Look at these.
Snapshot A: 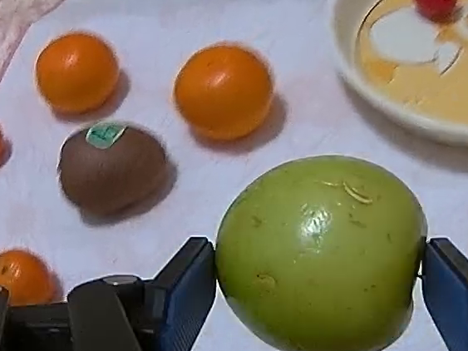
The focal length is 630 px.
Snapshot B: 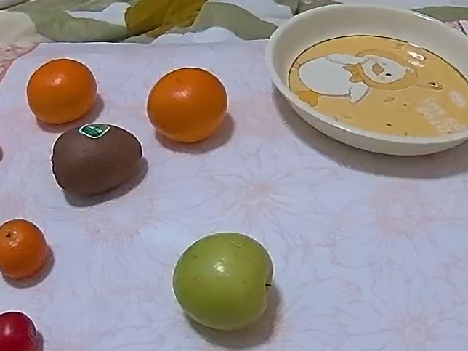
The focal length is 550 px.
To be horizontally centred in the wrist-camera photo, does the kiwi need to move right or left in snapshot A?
right
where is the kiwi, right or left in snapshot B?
left
